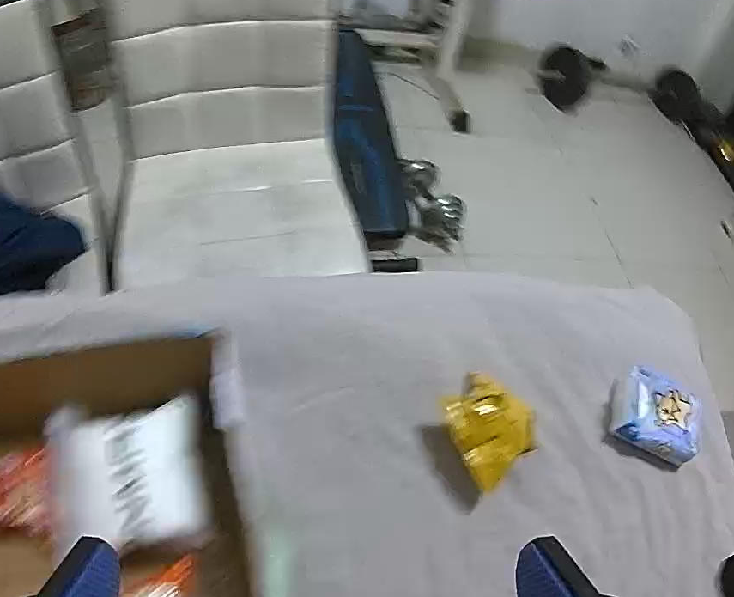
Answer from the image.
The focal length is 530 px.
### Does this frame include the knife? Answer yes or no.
no

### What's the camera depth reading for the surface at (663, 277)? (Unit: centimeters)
about 167.4 centimetres

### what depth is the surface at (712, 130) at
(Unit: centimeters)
about 237.4 centimetres

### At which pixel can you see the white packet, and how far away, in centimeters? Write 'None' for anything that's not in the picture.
(136, 471), 28.8 centimetres

